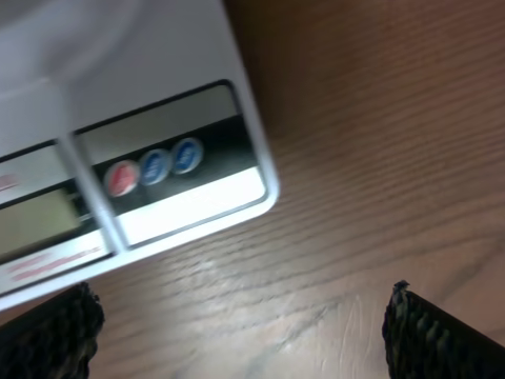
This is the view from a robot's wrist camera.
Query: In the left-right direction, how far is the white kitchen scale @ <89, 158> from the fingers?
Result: Close to 63 mm to the left.
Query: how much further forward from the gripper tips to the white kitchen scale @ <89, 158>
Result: Estimated 60 mm.
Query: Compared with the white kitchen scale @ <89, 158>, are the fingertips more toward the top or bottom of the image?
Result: The fingertips are nearer the bottom of the image than the white kitchen scale @ <89, 158>.
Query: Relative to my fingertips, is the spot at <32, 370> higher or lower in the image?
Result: In the image, the spot at <32, 370> appears lower than the fingertips.
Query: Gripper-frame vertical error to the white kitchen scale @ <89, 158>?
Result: The white kitchen scale @ <89, 158> is 22 mm up.
